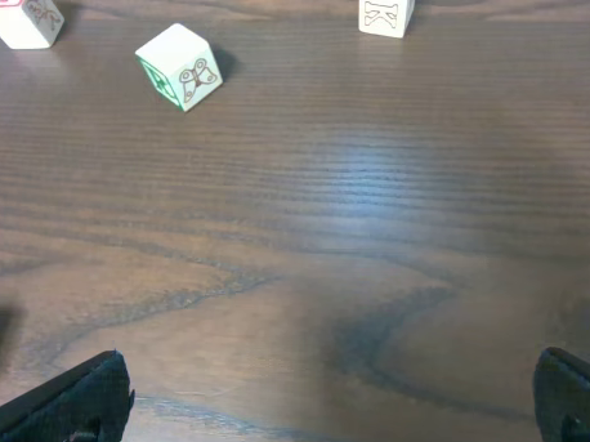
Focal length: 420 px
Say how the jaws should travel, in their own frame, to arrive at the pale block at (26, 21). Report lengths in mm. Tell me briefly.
187 mm to the left, 82 mm up and 214 mm forward to get there.
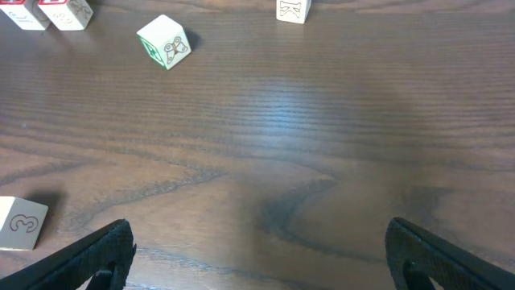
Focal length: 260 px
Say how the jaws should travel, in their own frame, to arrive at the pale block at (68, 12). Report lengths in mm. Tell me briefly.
187 mm to the left, 83 mm up and 215 mm forward to get there.
